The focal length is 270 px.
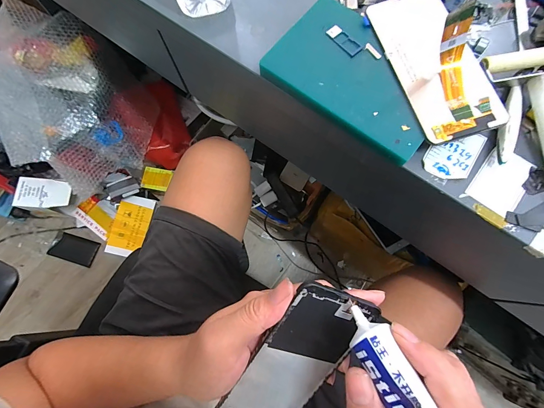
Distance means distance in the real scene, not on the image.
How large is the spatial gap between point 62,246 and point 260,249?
709mm

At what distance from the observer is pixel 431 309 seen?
408mm

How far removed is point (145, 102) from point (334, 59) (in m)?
0.721

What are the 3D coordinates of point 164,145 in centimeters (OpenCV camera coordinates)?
(-36.9, -20.2, 91.7)

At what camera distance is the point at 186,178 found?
0.415 m

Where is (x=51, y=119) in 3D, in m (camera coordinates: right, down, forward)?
(-0.540, -0.207, 0.655)

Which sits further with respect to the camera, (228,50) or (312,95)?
(228,50)

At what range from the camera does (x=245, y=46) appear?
0.930 ft

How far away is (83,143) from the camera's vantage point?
690 mm

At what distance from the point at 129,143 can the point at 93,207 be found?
1.253 feet

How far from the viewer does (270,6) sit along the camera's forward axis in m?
0.295

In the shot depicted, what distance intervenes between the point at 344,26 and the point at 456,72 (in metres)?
0.112

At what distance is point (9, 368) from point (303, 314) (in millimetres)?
339

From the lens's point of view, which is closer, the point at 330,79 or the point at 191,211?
the point at 330,79

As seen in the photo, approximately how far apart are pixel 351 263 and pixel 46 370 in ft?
2.691

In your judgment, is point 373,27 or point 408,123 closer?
point 408,123

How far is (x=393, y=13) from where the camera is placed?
26.2 centimetres

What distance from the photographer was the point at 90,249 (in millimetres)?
943

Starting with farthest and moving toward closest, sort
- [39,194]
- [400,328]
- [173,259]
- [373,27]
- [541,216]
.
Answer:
1. [39,194]
2. [173,259]
3. [373,27]
4. [541,216]
5. [400,328]

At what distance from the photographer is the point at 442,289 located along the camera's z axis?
428 mm

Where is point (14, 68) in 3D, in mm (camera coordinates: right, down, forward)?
(-608, -320, 630)

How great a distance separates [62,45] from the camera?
65.8 cm

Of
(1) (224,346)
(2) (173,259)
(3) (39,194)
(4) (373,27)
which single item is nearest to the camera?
(1) (224,346)
